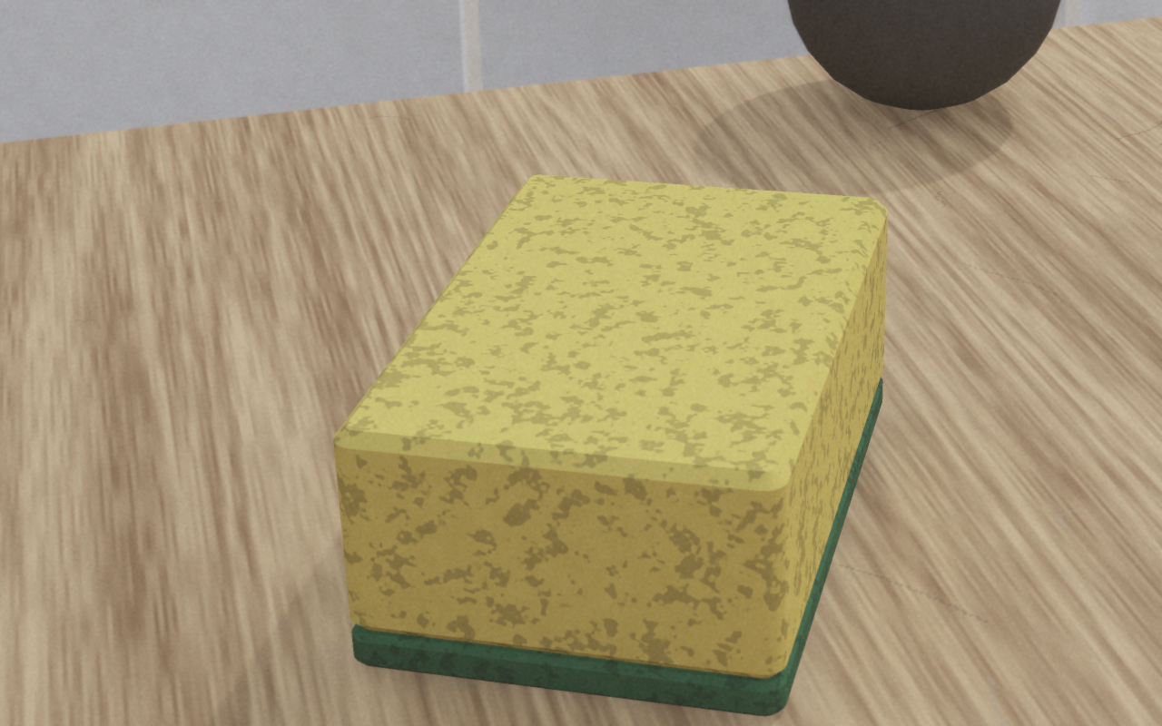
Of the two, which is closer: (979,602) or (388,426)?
(388,426)

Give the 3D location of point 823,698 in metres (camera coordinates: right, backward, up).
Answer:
(0.036, -0.335, -0.050)

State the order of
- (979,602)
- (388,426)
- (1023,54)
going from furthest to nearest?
(1023,54) > (979,602) > (388,426)

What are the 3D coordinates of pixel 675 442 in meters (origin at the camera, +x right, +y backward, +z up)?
(0.014, -0.323, -0.011)

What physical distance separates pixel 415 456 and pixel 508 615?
0.03 meters

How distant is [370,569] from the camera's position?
33.7 centimetres

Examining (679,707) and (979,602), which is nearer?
(679,707)

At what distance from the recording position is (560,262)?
38.0 centimetres

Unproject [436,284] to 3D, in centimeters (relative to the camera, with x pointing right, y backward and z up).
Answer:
(-3.0, -47.1, 1.6)

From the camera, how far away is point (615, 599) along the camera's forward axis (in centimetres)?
32.8

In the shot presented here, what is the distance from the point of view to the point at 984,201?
50.0 cm

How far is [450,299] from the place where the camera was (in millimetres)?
368

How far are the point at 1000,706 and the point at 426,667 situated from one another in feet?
0.28

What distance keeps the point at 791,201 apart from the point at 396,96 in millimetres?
2482

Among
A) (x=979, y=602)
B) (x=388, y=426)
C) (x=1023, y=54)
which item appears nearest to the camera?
(x=388, y=426)

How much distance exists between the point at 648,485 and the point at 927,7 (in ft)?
0.75

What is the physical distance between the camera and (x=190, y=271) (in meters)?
0.48

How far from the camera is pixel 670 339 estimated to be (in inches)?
13.86

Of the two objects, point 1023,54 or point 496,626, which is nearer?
point 496,626

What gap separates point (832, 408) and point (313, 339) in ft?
0.44

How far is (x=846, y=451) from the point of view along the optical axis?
0.37 meters

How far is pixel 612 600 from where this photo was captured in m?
0.33

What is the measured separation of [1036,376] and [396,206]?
157 mm
